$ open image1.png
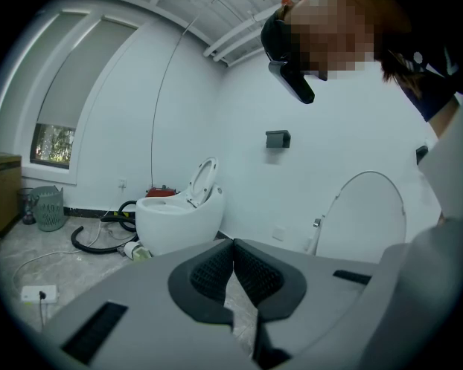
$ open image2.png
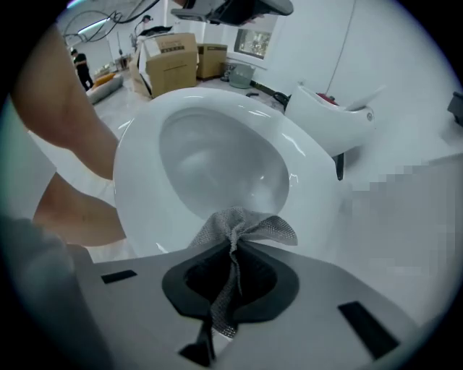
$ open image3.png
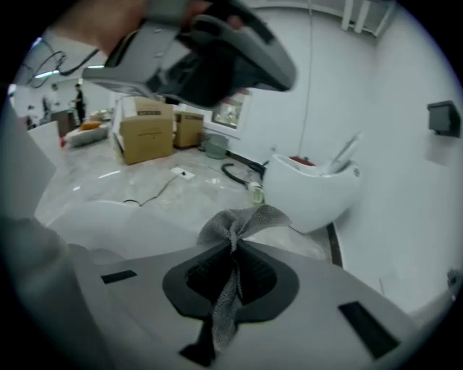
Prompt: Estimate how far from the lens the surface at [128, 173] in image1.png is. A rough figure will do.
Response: I'd say 104cm.

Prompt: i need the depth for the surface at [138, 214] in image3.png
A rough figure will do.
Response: Maybe 54cm.

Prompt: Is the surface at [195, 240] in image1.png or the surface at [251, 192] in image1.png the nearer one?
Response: That would be the surface at [195, 240] in image1.png.

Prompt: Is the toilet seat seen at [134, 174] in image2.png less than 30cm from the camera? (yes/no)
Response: Yes.

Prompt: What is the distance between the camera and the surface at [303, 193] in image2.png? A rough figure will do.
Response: 18cm from the camera.

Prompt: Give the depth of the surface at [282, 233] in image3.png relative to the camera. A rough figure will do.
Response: 75cm.

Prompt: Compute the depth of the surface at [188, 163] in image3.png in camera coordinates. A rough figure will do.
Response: Looks like 129cm.

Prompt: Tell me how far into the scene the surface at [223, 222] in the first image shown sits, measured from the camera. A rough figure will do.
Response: That's 123cm.

